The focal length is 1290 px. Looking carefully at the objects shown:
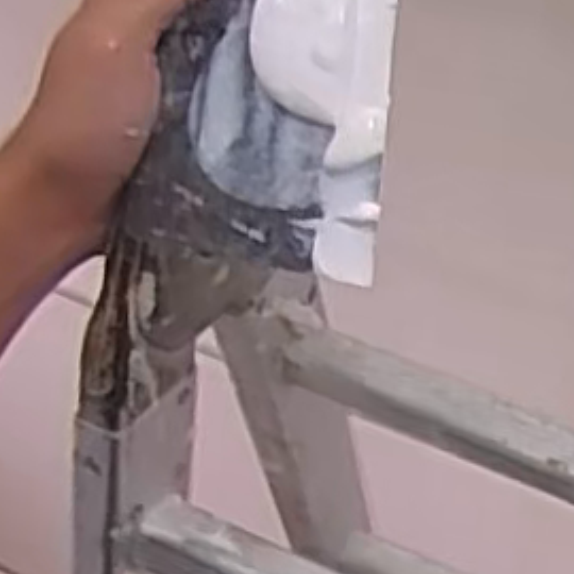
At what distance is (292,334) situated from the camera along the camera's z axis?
2.090ft

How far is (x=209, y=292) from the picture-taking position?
1.810 feet

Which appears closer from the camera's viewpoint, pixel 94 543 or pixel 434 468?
pixel 94 543

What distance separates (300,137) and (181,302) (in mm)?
105

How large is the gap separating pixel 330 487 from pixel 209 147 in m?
0.331

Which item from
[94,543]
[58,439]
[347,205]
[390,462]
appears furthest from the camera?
[58,439]

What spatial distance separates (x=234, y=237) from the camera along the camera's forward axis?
0.463 metres

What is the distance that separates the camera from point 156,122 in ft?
1.555

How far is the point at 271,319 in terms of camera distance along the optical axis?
1.997 ft

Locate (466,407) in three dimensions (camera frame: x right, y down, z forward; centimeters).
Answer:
(8.6, 5.7, 61.0)

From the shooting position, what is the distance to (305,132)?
18.19 inches

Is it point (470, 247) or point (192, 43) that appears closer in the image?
point (192, 43)

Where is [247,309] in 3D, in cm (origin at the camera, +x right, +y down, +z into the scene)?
(-1.7, 1.0, 58.9)

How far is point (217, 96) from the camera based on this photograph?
47.2cm

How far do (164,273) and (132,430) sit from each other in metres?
0.068

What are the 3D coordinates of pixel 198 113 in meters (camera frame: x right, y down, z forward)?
(-0.031, -0.062, 0.473)

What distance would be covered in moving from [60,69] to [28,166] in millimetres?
35

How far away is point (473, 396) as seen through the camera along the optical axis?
2.006 ft

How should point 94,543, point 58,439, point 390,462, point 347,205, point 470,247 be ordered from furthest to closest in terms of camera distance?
1. point 58,439
2. point 390,462
3. point 470,247
4. point 94,543
5. point 347,205

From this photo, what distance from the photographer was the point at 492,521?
1.814m

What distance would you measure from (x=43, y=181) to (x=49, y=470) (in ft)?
7.778

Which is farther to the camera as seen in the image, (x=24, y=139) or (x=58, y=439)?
(x=58, y=439)

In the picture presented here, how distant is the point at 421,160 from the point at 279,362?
0.888 m
